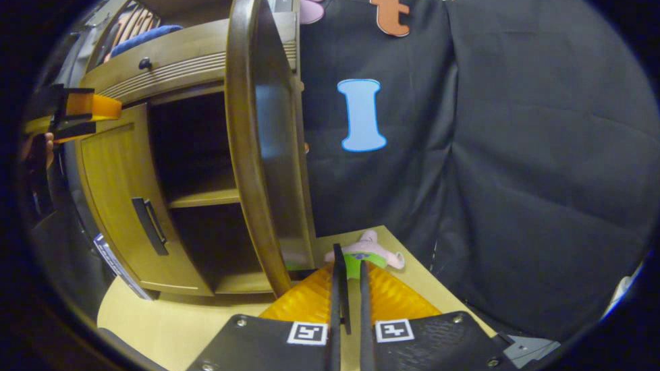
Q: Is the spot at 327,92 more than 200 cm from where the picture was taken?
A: No.
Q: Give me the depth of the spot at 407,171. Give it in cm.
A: About 85 cm.
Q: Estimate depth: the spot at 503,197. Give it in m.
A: About 0.61 m.
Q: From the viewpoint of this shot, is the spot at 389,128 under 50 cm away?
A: No.
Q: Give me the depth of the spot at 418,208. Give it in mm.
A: About 918 mm.
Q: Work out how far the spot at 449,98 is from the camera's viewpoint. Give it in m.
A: About 0.76 m.
